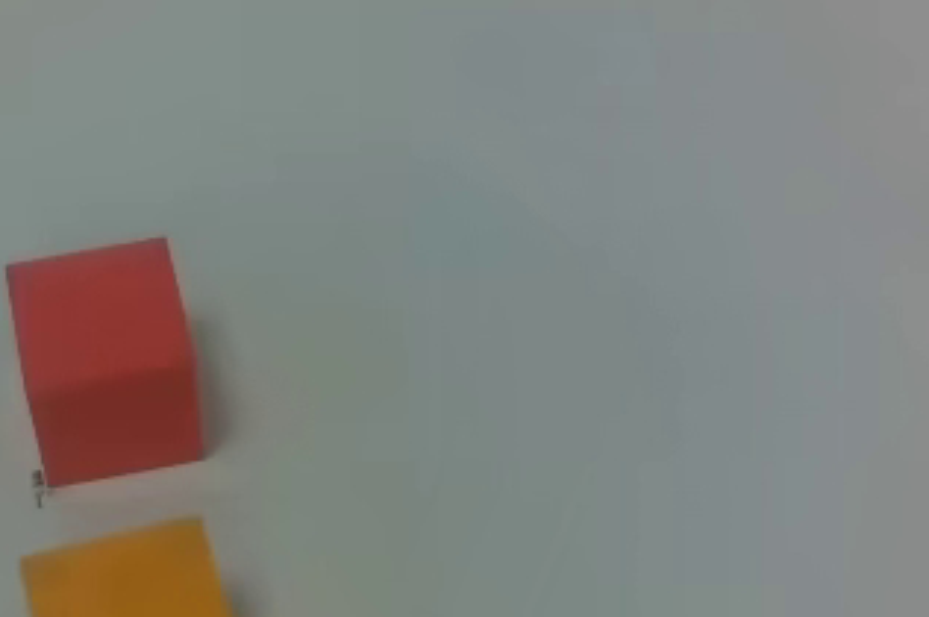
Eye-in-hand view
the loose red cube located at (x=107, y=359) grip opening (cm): 4.1
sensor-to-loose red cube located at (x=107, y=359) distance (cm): 41.6
